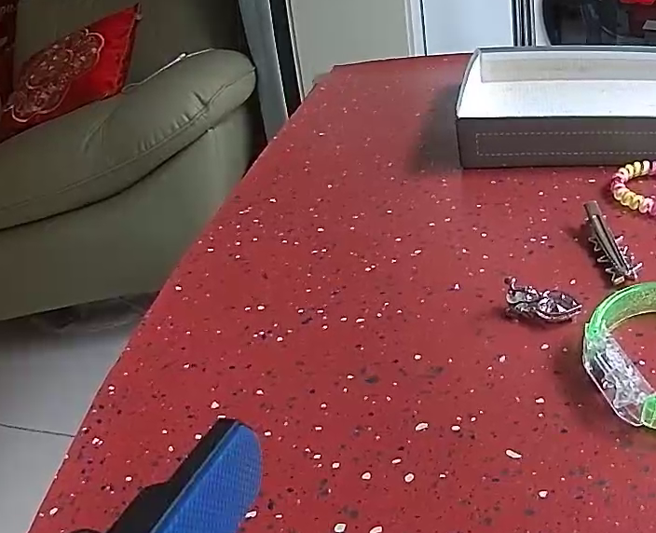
- lens-to-pixel <102, 335> distance: 130.3 centimetres
- pixel <380, 344> depth value: 25.3 centimetres
- deeper object, pixel <128, 42> vs pixel <205, 142>: pixel <128, 42>
- which nearer pixel <167, 417> or pixel <186, 157>: pixel <167, 417>
- distance camera to pixel <148, 389>: 26.3 centimetres
